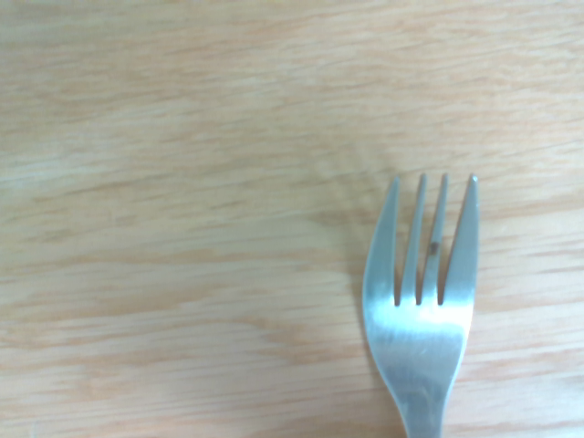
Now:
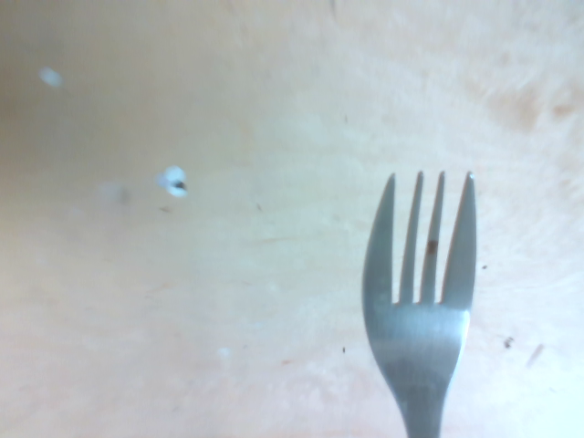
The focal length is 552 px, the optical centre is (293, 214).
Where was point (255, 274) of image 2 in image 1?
out of view
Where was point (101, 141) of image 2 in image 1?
out of view
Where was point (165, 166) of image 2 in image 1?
out of view
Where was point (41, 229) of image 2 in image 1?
out of view
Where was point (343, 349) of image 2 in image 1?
out of view
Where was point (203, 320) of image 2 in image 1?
out of view
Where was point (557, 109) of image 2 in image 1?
out of view
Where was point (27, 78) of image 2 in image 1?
out of view
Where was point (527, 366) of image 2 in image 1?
out of view
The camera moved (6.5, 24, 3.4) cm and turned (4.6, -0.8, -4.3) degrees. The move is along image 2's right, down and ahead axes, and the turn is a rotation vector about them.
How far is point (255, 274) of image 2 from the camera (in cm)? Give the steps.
Match in image 1: out of view, so can't triangulate
Depth ≈ 29.0 cm
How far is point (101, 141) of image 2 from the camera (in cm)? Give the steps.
Match in image 1: out of view, so can't triangulate
Depth ≈ 29.3 cm
